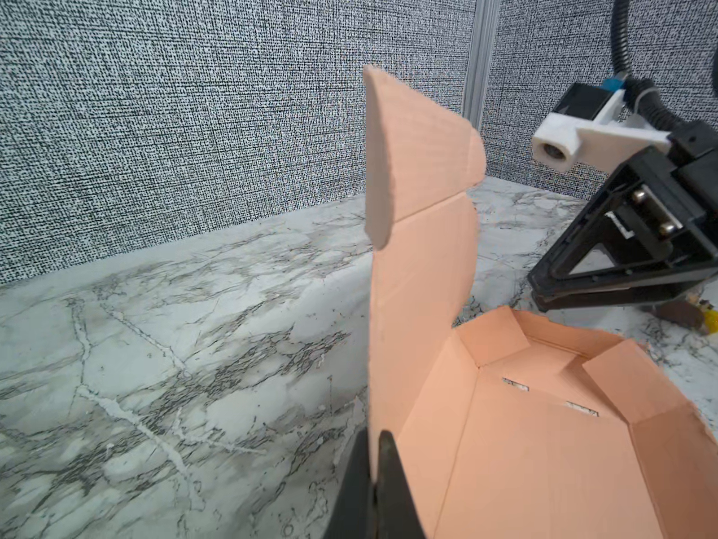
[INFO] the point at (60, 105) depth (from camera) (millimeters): 379
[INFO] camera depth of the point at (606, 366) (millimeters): 195
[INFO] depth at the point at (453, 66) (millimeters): 697
